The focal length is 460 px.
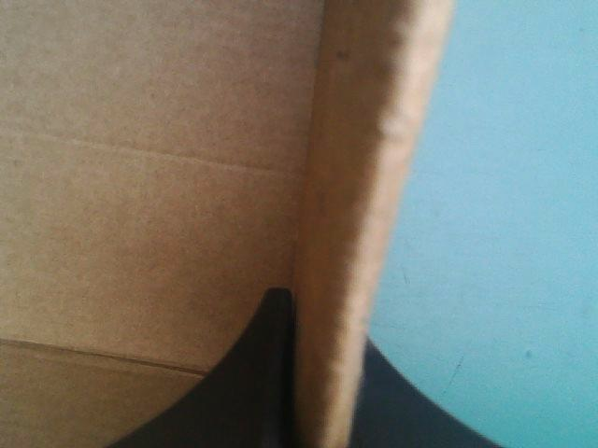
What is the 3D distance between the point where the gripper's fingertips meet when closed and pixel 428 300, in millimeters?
140

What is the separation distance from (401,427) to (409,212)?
184 mm

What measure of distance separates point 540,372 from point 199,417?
0.238 metres

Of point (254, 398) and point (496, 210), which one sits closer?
point (254, 398)

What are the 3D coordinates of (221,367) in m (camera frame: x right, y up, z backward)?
(-0.013, -0.029, -0.082)

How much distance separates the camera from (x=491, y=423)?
248 mm

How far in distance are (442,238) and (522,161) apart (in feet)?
0.187

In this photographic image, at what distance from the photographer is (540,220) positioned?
24.2cm

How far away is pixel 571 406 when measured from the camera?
248mm

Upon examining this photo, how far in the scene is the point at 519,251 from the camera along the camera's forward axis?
0.243 m

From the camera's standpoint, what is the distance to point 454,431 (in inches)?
2.52

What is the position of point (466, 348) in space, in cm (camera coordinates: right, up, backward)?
(8.9, -7.7, -24.5)

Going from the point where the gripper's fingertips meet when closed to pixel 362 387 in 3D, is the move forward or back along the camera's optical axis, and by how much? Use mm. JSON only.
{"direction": "back", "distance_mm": 46}

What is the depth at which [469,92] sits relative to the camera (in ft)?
0.778

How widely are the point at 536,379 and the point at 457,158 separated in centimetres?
12.5

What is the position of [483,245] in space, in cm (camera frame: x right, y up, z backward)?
(9.7, -2.2, -24.2)

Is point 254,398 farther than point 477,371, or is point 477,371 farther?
point 477,371

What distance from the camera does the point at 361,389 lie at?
0.076 meters

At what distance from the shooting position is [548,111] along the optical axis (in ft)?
0.783

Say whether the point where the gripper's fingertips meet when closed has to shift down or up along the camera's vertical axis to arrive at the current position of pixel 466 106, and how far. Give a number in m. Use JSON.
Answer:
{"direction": "up", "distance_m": 0.081}

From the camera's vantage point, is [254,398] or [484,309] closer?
[254,398]

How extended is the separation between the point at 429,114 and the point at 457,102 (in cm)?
1.8

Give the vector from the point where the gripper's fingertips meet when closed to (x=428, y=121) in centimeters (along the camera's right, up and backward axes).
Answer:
(6.6, 7.4, -11.5)

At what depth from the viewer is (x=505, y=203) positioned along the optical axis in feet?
0.790
